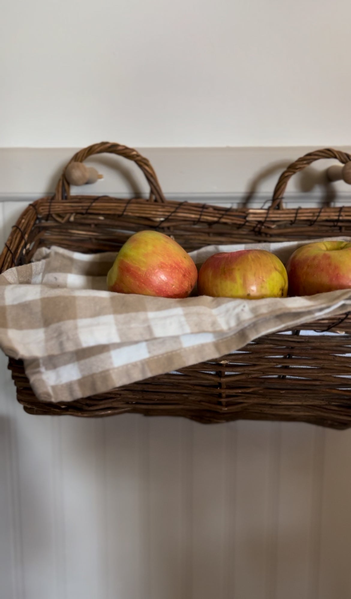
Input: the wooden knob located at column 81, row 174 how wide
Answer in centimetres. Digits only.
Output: 2.3
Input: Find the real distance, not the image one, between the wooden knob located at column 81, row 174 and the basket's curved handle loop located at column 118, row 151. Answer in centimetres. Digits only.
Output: 4.5
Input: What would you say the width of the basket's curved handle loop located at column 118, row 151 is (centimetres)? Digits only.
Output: 9.3
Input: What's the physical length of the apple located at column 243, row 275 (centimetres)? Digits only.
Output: 7.4
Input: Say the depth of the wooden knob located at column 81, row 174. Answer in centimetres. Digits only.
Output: 61.6
